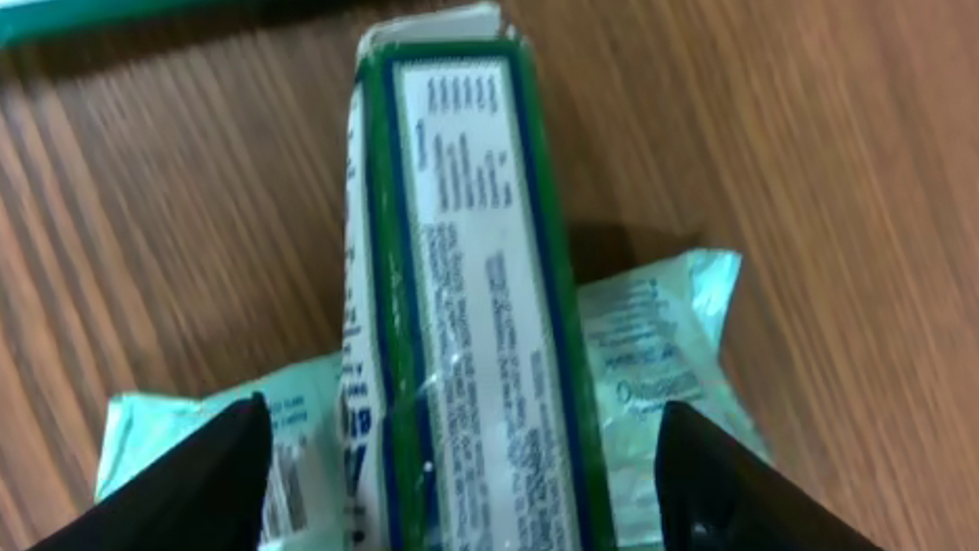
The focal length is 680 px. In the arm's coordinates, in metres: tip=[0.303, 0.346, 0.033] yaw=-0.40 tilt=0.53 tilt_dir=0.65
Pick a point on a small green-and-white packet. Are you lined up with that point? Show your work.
Small green-and-white packet: at (460, 293)
Going straight down, the gripper lands at: (462, 434)
Gap right in the picture ≈ -0.001 m
Gap up in the picture ≈ 0.020 m
Picture right, in the arm's axes = (cos(yaw), sin(yaw)) = (cos(-0.40), sin(-0.40)) = (0.921, -0.389)
Picture up, in the arm's axes = (-sin(yaw), cos(yaw)) = (0.389, 0.921)
Move = gap right × picture right + gap up × picture up = -0.001 × (0.921, -0.389) + 0.020 × (0.389, 0.921) = (0.007, 0.019) m
Goal = tip + move = (0.303, 0.346) + (0.007, 0.019) = (0.310, 0.365) m
Length of the move = √(0.007² + 0.019²) = 0.02025 m
Lined up (within 0.02 m)? 0.02025 ≥ 0.02, so no
